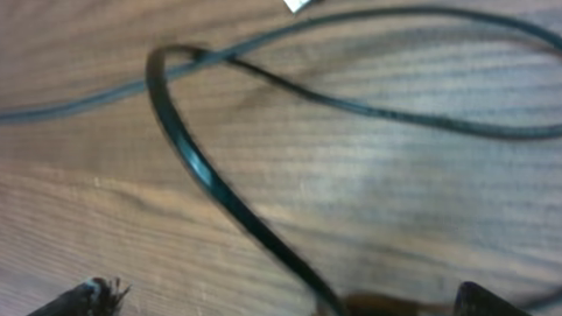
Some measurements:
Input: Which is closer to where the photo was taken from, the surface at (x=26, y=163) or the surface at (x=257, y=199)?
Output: The surface at (x=257, y=199) is closer to the camera.
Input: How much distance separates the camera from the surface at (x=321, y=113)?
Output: Maybe 19.4 cm.
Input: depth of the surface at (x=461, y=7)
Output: Maybe 17.5 cm.
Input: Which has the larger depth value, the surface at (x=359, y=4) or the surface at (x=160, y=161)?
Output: The farther one is the surface at (x=160, y=161).
